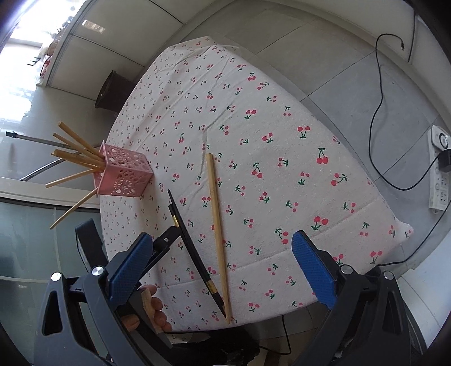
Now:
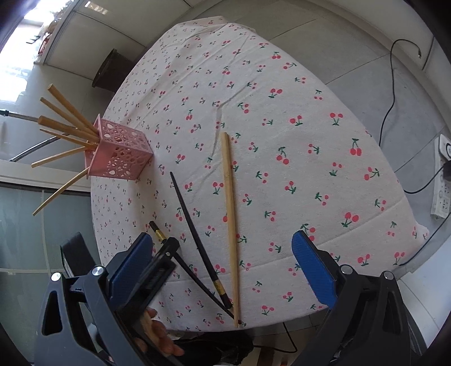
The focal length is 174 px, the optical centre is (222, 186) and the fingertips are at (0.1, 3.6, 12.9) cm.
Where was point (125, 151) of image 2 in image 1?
[128, 173]
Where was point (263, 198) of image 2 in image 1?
[242, 208]
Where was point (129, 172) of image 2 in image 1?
[134, 190]
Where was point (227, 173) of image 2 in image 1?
[213, 188]
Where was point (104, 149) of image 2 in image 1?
[111, 172]
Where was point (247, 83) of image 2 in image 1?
[227, 106]
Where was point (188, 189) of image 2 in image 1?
[183, 204]
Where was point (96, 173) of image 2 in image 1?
[104, 192]
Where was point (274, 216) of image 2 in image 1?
[252, 223]
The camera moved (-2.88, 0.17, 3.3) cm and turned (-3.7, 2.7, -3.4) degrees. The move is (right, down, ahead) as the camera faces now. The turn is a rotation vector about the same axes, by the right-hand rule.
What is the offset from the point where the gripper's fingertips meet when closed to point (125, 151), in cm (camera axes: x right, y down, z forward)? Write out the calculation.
Match in image 1: (128, 173)
Lens distortion: too large to triangulate
Depth by eye ≈ 23.4 cm
Right of the camera ≈ -15.0 cm
Down from the camera ≈ -5.3 cm
Offset = (right, down, depth) - fingertips = (-15.0, -5.3, 23.4) - (0.1, 3.6, 12.9) = (-15.1, -8.9, 10.5) cm
If I closed now, would that point be between the fingertips? no
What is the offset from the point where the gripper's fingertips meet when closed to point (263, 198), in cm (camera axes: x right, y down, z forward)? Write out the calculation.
Match in image 1: (242, 208)
Lens distortion: small
Without the rotation = (242, 208) rotated by (3.7, -2.7, 3.4) degrees = (233, 197)
Shift in x = 233 - 263 = -30 px
Pixels from centre = 233 - 222 = 11 px
Depth = (focal length · move right - pixels from centre · move ahead) / shift = (174 · (-2.88) - 11 · 3.3) / (-30) = (-501.12 - 36.3) / (-30) = -537.42 / (-30) = 17.9 cm
Right of the camera = (x - centre x) · depth / focal length = (263 - 222) · 17.9 / 174 = 4.2 cm
Down from the camera = (y - centre y) · depth / focal length = (198 - 186) · 17.9 / 174 = 1.2 cm
Offset = (right, down, depth) - fingertips = (4.2, 1.2, 17.9) - (0.1, 3.6, 12.9) = (4.1, -2.4, 5.0) cm
If I closed now, would that point be between the fingertips? no
